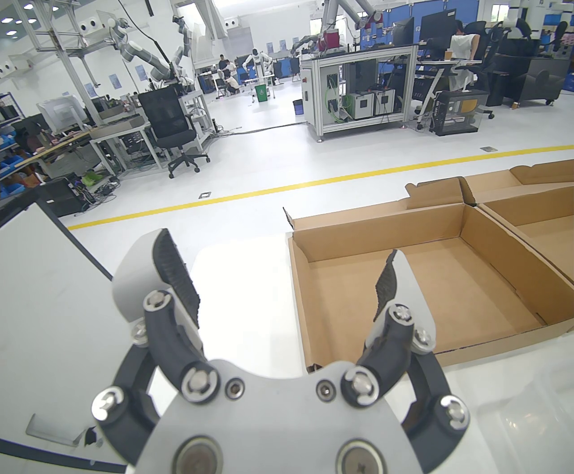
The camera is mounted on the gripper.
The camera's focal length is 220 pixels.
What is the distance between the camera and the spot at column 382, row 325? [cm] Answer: 8 cm
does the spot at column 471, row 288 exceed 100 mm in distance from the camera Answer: Yes
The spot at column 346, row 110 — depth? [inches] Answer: 111 in
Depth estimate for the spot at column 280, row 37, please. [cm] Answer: 506 cm
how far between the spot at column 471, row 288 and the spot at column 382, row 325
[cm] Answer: 34 cm
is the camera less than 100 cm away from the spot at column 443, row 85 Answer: No
